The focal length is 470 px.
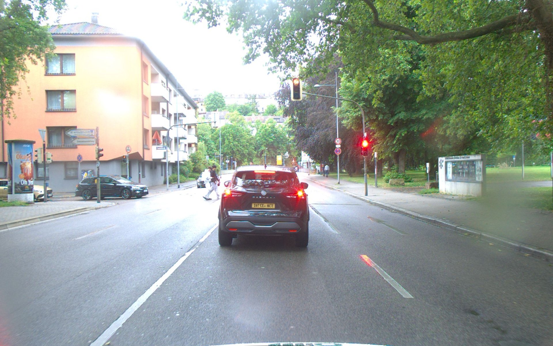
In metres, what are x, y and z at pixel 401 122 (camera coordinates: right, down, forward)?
(9.78, -3.67, 37.86)

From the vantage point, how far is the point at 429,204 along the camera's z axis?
61.1 ft

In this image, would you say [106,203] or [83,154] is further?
[83,154]

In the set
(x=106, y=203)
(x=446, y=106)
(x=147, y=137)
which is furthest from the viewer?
(x=147, y=137)

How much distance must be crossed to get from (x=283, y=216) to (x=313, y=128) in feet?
180

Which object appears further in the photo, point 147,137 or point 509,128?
point 147,137

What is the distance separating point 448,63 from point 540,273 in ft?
54.2

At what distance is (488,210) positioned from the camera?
15.2 metres

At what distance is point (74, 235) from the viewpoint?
12.0 m

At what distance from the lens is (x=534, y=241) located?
942 centimetres

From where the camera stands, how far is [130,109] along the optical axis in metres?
37.5

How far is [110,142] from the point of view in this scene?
3738 cm

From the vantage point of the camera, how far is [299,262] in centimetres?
794

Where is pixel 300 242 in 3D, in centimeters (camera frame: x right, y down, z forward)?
(37, 131, 887)

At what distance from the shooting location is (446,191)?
79.5ft

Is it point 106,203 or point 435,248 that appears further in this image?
point 106,203

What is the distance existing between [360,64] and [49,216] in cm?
1253

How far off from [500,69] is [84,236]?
18.7 metres

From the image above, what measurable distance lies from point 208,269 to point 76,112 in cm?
3416

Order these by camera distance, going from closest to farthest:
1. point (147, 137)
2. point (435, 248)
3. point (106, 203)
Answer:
point (435, 248), point (106, 203), point (147, 137)

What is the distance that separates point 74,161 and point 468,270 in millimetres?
35731

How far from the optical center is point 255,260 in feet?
27.4

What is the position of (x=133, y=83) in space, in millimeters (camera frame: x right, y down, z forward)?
(-11880, -6642, 37496)
